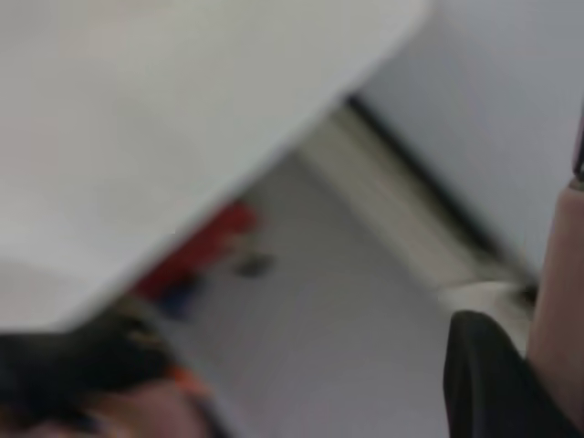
The real-world distance between the spot at (241, 55) and the spot at (343, 45) is approximately one hundred seventy millimetres.
The real-world distance between the spot at (106, 288) and the spot at (358, 64) is approximately four hundred four millimetres.
The real-world distance between the spot at (231, 297) and the spot at (432, 92) is approximately eight hundred fifty-eight millimetres.
